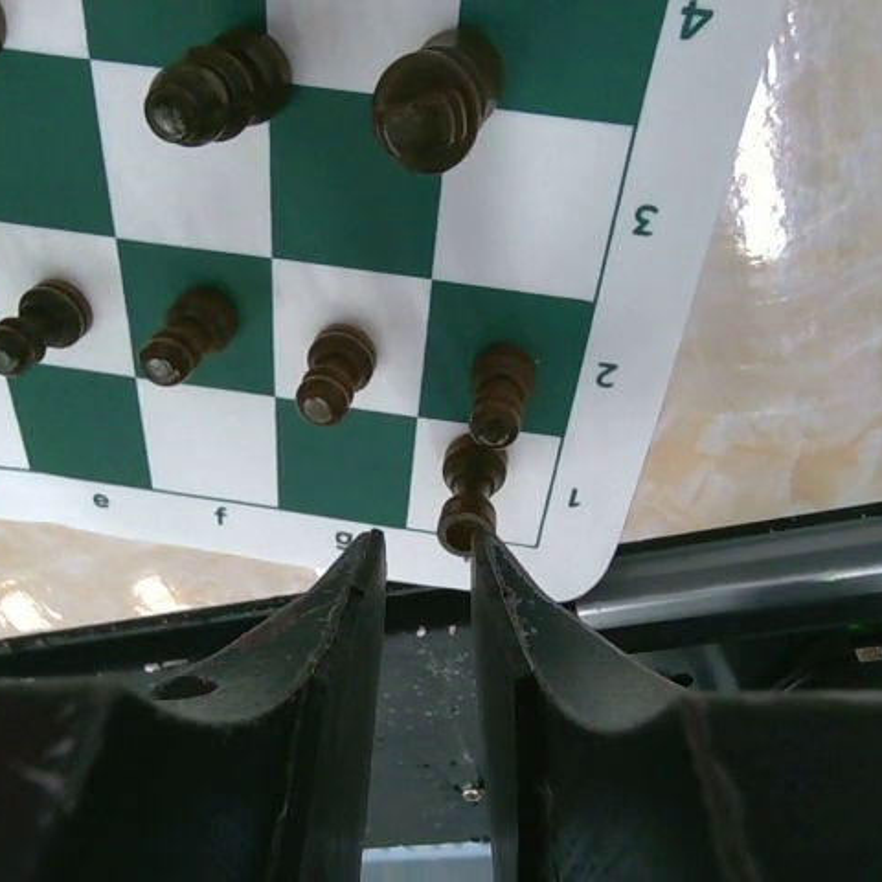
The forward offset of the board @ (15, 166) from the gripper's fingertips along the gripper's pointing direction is 71 millimetres.
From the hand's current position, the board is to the left.
